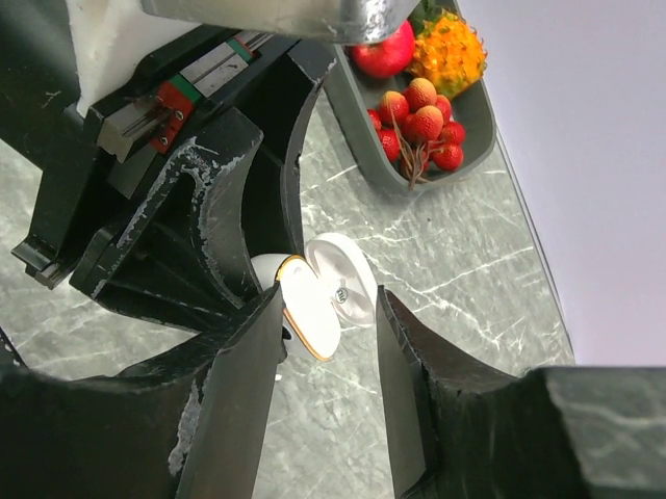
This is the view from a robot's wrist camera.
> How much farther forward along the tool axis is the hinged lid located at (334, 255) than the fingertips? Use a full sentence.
The fingertips would come level with the hinged lid located at (334, 255) after a forward move of 0.9 in.
